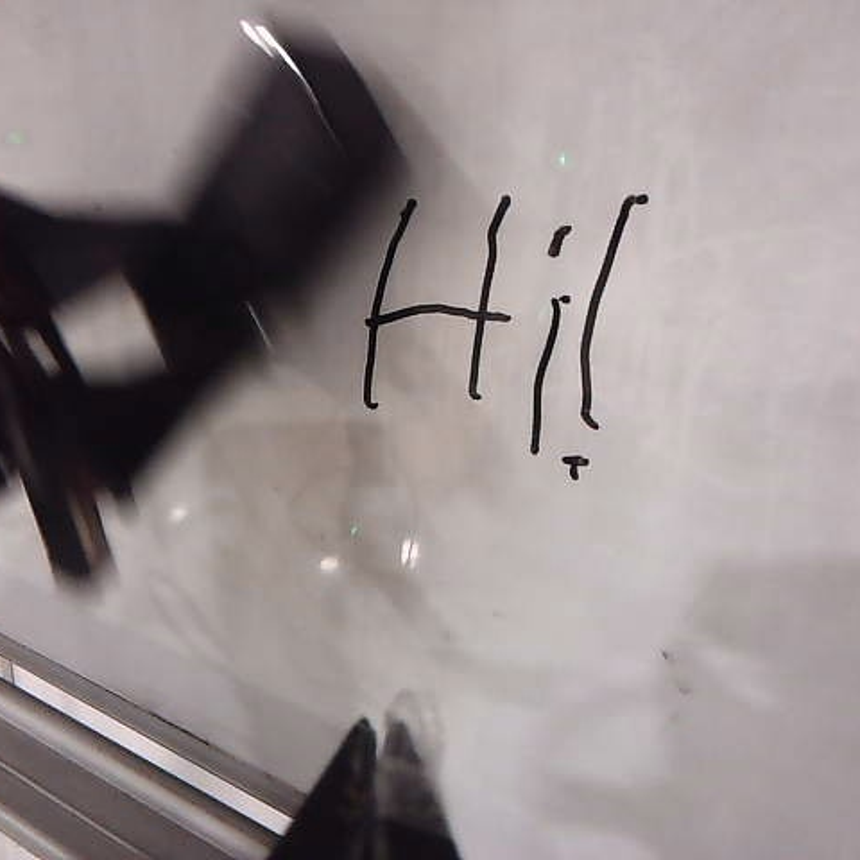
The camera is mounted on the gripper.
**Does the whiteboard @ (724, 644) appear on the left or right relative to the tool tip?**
Right

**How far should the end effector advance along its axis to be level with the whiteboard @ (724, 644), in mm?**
~134 millimetres

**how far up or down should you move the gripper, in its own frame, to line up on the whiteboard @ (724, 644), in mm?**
122 millimetres down

